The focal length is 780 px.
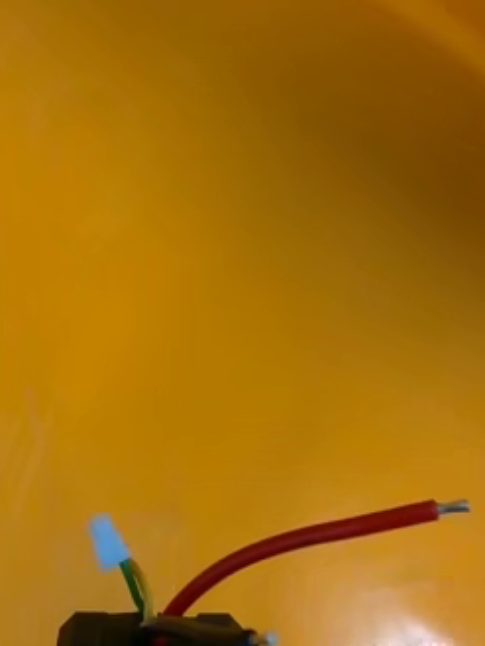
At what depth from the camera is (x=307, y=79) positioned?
0.14m

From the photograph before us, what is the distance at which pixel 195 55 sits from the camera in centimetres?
13.3

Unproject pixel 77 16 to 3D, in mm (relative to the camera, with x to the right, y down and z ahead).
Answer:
(-28, -53, 129)

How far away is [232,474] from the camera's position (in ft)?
0.51

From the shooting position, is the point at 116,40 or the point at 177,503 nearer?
the point at 116,40

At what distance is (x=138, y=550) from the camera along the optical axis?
15.8 centimetres

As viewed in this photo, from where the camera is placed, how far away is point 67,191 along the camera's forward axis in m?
0.14

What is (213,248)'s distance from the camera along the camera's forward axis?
0.471ft

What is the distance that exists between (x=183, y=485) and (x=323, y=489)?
2.8cm

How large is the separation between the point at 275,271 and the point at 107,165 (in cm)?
3.7

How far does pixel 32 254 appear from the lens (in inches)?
5.47

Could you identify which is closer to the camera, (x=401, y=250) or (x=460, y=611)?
(x=401, y=250)

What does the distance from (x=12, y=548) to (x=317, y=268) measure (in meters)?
0.08

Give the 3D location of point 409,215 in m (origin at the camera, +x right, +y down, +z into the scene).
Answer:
(0.031, -0.020, 0.147)

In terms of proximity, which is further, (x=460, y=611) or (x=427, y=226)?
(x=460, y=611)

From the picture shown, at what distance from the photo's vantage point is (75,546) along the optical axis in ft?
0.51

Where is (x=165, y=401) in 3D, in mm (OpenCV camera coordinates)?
(-15, 15, 150)

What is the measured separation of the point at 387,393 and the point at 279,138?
5.4cm

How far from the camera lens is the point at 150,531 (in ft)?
0.52

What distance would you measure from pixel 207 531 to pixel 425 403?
50 millimetres

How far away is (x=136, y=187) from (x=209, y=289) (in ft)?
0.08
